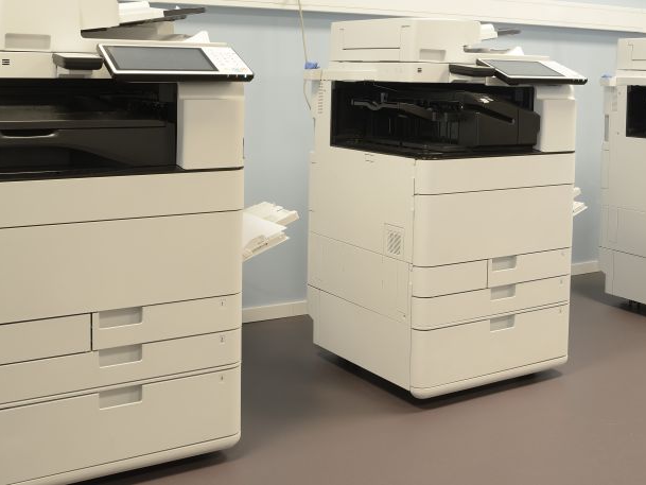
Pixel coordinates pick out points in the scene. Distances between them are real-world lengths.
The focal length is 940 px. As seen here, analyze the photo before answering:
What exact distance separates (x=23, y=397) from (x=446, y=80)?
1492 mm

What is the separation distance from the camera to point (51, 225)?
214 cm

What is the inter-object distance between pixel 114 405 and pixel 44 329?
10.5 inches

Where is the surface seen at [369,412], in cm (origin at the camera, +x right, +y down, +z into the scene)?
(14, 51, 285)

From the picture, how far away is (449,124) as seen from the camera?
9.67 ft

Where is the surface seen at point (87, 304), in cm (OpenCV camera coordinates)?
(-55, 14, 222)

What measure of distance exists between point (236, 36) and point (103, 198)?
159 cm

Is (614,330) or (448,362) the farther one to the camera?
(614,330)

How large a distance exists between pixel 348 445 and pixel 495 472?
42cm

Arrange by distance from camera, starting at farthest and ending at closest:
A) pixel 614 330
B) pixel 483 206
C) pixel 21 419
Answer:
pixel 614 330 → pixel 483 206 → pixel 21 419

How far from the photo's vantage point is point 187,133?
2.27m

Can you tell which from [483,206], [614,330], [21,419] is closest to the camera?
[21,419]

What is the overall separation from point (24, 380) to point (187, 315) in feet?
1.34

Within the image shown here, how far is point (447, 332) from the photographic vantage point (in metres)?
2.86

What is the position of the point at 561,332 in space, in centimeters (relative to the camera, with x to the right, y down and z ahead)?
(80, 30, 313)

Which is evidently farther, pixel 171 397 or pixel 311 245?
pixel 311 245

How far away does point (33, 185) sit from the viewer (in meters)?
2.10

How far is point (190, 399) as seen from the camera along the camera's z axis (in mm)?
2391

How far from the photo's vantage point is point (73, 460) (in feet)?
7.40

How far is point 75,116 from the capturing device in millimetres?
2270

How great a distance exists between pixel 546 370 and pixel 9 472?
6.03ft

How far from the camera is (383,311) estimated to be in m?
2.97

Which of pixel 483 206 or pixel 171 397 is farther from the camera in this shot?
pixel 483 206
